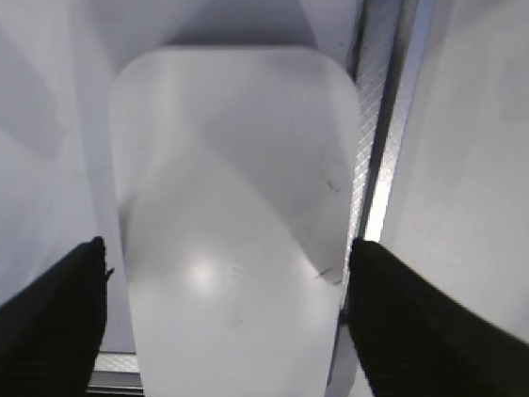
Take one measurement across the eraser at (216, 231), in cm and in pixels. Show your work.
True size ≈ 6.1 cm
Endpoints: (121, 231), (347, 231)
Size in the image = 347 - 121 = 226 px
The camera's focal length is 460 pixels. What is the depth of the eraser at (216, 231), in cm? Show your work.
Distance from the camera = focal length * true size / size in the image = 460 * 6.1 / 226 = 12.4 cm
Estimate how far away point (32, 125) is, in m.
0.146
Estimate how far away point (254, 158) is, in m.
0.117
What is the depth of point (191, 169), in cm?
11.8
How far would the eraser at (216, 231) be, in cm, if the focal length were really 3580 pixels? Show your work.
Distance from the camera = focal length * true size / size in the image = 3580 * 6.1 / 226 = 96.6 cm
